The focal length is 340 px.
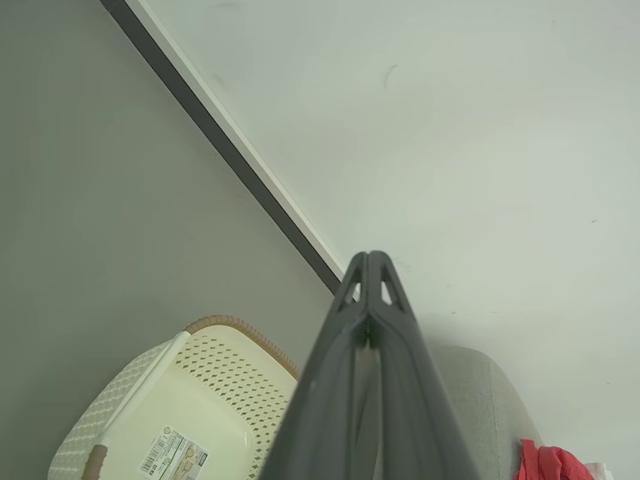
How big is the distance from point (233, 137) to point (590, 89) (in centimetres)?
59.7

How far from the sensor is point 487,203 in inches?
23.46

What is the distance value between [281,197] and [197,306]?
27.4 centimetres

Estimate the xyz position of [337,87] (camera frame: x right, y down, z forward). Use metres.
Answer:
(0.029, -0.249, 0.552)

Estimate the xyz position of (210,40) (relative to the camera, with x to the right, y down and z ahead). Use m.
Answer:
(-0.174, -0.319, 0.563)

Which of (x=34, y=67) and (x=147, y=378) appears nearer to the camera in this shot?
(x=147, y=378)

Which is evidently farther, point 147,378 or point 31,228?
point 31,228

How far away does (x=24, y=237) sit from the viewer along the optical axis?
409 millimetres

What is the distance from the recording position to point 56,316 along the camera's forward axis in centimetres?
40.9

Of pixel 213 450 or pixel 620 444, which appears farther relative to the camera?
pixel 620 444

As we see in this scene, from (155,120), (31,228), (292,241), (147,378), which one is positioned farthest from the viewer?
(292,241)

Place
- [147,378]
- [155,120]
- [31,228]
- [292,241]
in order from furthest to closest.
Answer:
1. [292,241]
2. [155,120]
3. [31,228]
4. [147,378]

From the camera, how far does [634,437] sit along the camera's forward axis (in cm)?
91.6

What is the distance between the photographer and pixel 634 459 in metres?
0.994

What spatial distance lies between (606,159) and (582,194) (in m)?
0.069

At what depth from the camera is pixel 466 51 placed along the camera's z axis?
0.470 meters

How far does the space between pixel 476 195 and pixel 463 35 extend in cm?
26.5

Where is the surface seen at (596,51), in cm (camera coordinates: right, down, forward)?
(38.8, -26.9, 41.9)

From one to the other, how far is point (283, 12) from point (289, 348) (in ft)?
1.903

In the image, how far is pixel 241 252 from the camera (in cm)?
66.4

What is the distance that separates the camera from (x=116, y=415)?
0.980ft

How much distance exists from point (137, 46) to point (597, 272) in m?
0.967

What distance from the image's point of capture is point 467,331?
0.808m
